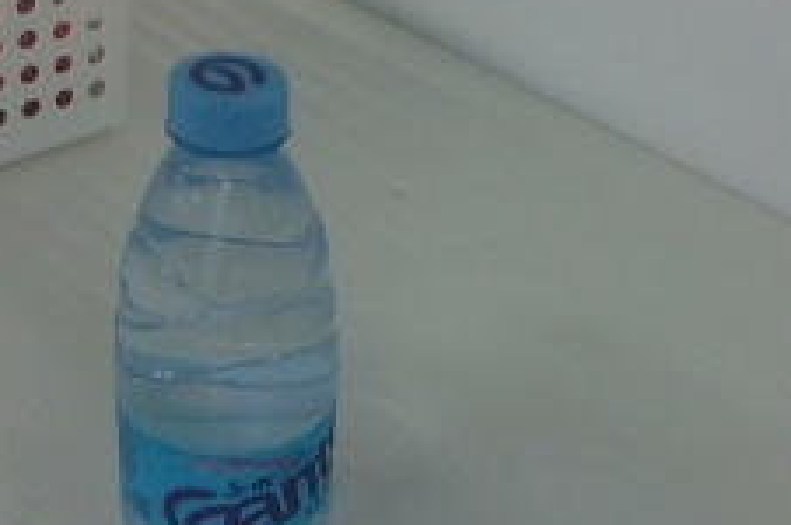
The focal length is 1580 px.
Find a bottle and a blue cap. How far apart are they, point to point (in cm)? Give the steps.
Bottle: pixel (225, 337), depth ≈ 42.7 cm
Blue cap: pixel (225, 85), depth ≈ 40.7 cm
Gap in the image plane ≈ 6.5 cm
Depth gap = 42.7 - 40.7 = 2.0 cm
Total distance = sqrt(gap in the image plane^2 + depth gap^2) = sqrt(6.5^2 + 2.0^2) = 6.8 cm
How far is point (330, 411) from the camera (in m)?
0.461
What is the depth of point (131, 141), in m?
0.697
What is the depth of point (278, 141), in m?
0.411
